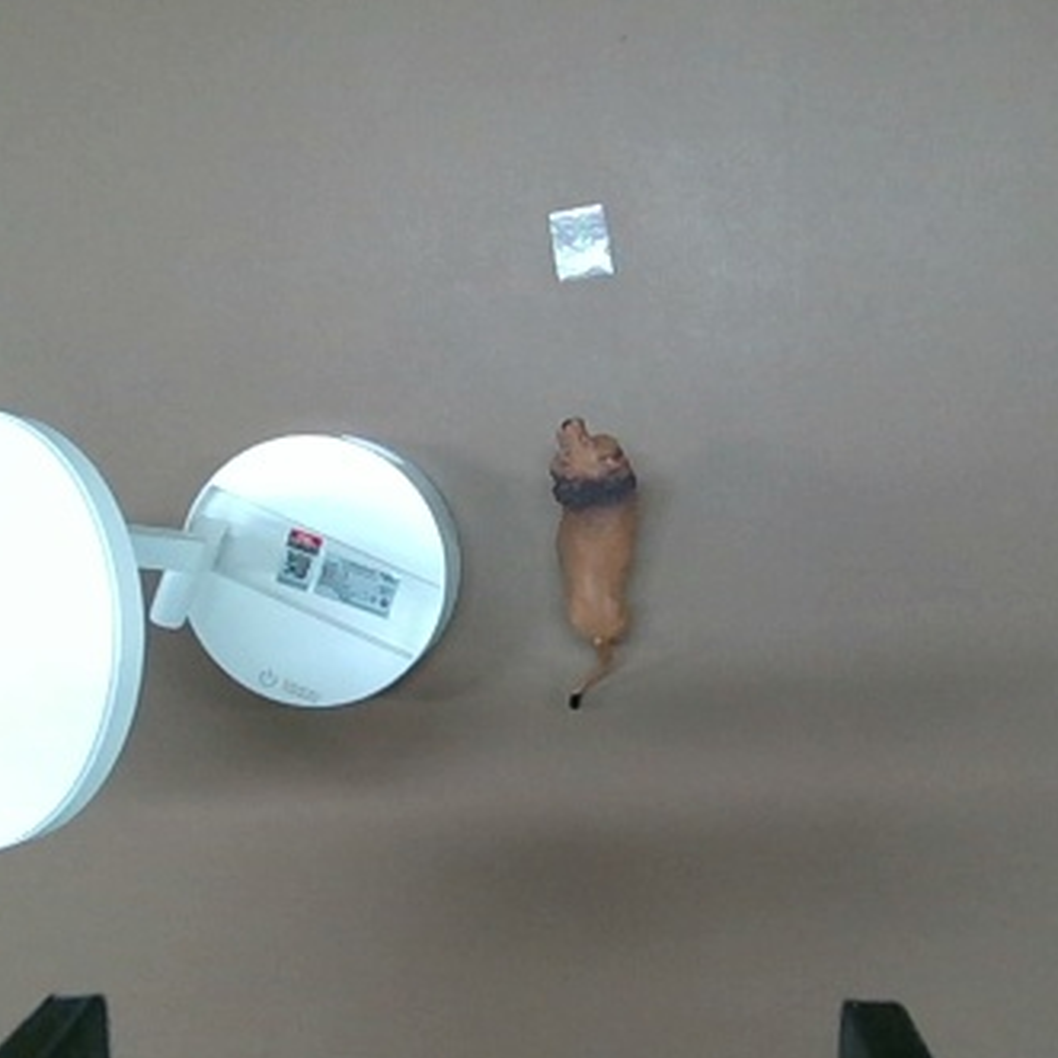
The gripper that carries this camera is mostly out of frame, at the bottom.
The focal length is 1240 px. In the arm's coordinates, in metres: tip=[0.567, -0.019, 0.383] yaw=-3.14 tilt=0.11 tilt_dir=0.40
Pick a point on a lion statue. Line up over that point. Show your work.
Lion statue: at (592, 541)
Spot straight below the gripper: (616, 600)
Gap right in the image ~ -0.009 m
Gap up in the image ~ 0.026 m
Image right, in the arm's axes = (cos(yaw), sin(yaw)) = (cos(-3.14), sin(-3.14)) = (-1.000, -0.002)
Image up, in the arm's axes = (-sin(yaw), cos(yaw)) = (0.002, -1.000)
Move = gap right * image right + gap up * image up = -0.009 * (-1.000, -0.002) + 0.026 * (0.002, -1.000) = (0.009, -0.026) m
New position = tip + move = (0.567, -0.019) + (0.009, -0.026) = (0.576, -0.045) m
Distance to move = sqrt(0.009**2 + (-0.026)**2) = 0.028 m
Lined up to begin with (within 0.02 m)? 0.028 >= 0.02, so no
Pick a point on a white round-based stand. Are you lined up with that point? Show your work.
White round-based stand: at (321, 576)
Spot straight below the gripper: (616, 600)
Gap right in the image ~ -0.128 m
Gap up in the image ~ 0.009 m
Image right, in the arm's axes = (cos(yaw), sin(yaw)) = (cos(-3.14), sin(-3.14)) = (-1.000, -0.002)
Image up, in the arm's axes = (-sin(yaw), cos(yaw)) = (0.002, -1.000)
Move = gap right * image right + gap up * image up = -0.128 * (-1.000, -0.002) + 0.009 * (0.002, -1.000) = (0.128, -0.009) m
New position = tip + move = (0.567, -0.019) + (0.128, -0.009) = (0.695, -0.028) m
Distance to move = sqrt(0.128**2 + (-0.009)**2) = 0.128 m
Lined up (within 0.02 m)? 0.128 >= 0.02, so no
